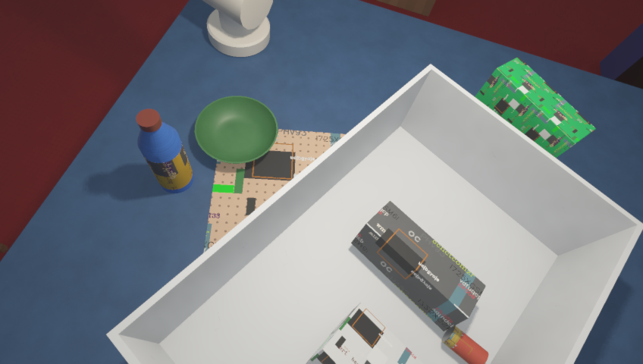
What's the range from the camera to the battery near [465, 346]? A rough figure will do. 56 cm.
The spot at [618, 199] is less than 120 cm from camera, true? Yep.
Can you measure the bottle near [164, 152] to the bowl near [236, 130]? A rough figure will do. 20 cm.
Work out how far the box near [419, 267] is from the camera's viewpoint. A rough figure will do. 56 cm.
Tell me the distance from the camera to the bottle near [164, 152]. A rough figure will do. 54 cm.
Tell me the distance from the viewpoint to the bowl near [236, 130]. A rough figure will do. 72 cm.
